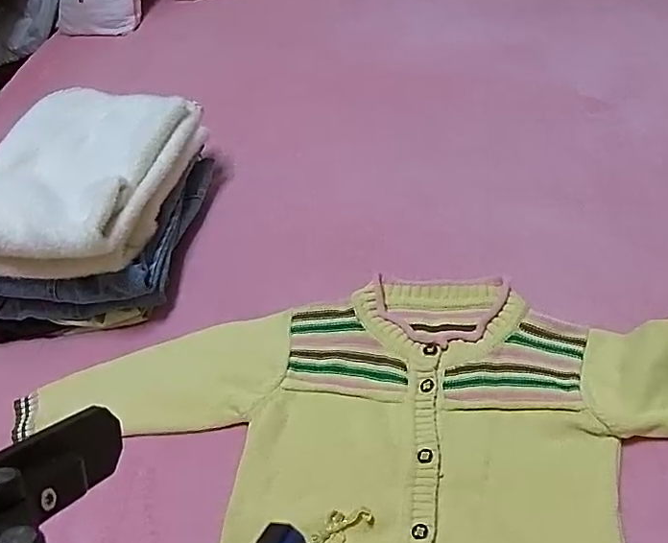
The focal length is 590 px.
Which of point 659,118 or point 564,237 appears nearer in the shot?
point 564,237

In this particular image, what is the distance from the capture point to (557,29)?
949mm

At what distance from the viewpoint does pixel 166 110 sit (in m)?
0.696

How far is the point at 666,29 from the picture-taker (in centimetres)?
91.8

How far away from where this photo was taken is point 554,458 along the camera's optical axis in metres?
0.431

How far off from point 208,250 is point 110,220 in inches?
5.65

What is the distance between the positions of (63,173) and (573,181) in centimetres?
61.0

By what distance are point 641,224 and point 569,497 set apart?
339 mm

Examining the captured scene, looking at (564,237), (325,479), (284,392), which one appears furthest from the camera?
(564,237)

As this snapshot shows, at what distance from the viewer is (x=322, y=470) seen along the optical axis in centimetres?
46.6

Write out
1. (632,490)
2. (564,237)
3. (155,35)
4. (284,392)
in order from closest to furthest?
(632,490), (284,392), (564,237), (155,35)

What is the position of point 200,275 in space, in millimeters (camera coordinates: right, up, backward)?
(-156, -1, -672)

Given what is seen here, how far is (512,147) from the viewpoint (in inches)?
28.30

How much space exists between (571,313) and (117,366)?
0.475m

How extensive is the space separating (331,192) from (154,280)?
238 mm

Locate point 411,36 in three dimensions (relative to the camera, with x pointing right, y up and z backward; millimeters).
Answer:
(115, 423, -992)

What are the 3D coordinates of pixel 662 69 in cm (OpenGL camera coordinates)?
(50.6, 35.6, -81.5)

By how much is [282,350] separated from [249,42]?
760 millimetres

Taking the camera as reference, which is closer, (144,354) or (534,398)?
(534,398)

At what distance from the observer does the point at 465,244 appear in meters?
0.618

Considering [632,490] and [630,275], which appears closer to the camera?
[632,490]

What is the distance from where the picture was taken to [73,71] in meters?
1.258

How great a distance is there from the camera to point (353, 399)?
51.1cm
